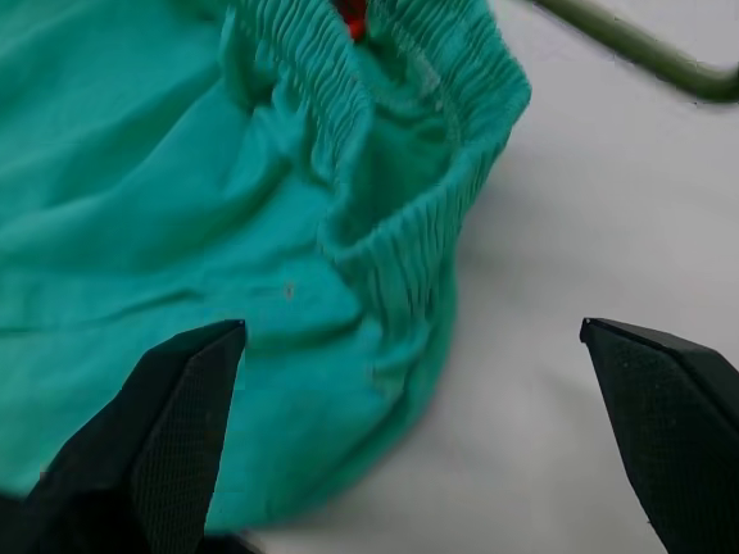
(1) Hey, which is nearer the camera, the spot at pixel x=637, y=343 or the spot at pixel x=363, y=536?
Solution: spot at pixel x=637, y=343
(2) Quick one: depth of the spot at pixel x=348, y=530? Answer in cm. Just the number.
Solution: 11.8
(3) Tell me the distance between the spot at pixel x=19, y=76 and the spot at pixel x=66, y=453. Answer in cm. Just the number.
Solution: 19.5
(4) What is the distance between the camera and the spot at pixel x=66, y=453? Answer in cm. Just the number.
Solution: 5.9
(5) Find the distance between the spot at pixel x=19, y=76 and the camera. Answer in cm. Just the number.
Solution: 19.4
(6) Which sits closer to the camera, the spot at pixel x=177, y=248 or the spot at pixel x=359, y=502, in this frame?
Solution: spot at pixel x=359, y=502
